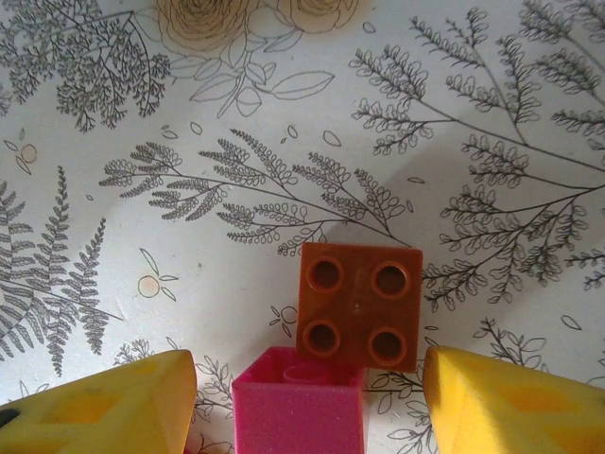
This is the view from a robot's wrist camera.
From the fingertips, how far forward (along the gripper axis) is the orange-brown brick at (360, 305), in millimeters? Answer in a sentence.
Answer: The forward distance from the fingertips along the approach axis to the orange-brown brick at (360, 305) is 7 millimeters.
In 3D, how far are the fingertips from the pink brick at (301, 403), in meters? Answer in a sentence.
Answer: Measured at the fingertips, my distance to the pink brick at (301, 403) is 0.010 meters.
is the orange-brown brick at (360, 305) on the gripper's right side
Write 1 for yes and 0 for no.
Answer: 1
